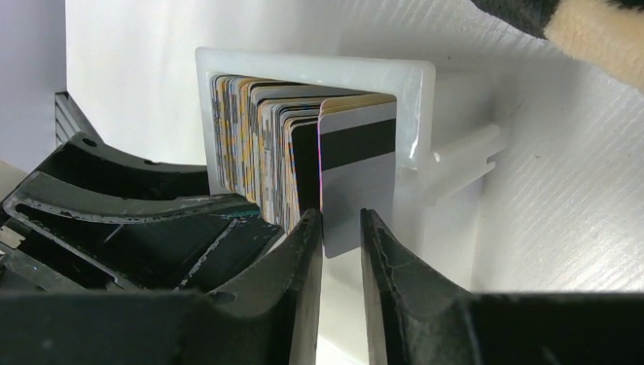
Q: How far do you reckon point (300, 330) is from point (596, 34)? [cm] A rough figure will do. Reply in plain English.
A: Going straight from point (300, 330) to point (596, 34) covers 10 centimeters.
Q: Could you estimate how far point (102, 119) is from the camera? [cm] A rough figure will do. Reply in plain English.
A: By my estimate, point (102, 119) is 51 centimeters from the camera.
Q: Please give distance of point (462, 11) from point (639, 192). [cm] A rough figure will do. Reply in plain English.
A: Straight-line distance, point (462, 11) to point (639, 192): 10 centimeters.
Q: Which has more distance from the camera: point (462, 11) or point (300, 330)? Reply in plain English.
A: Out of point (300, 330) and point (462, 11), the one further from the camera is point (462, 11).
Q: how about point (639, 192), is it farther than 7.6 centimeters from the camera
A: Yes
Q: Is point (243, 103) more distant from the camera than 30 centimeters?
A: No
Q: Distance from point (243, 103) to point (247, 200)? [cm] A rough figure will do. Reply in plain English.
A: Point (247, 200) and point (243, 103) sit about 5 centimeters from each other.
